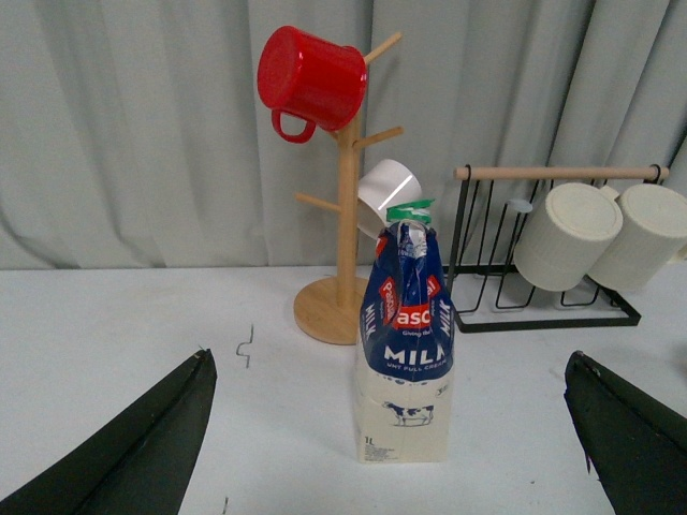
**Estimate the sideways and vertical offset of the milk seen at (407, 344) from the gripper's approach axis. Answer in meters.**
right: 0.03 m, then down: 0.11 m

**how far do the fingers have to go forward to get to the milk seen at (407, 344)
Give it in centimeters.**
13 cm

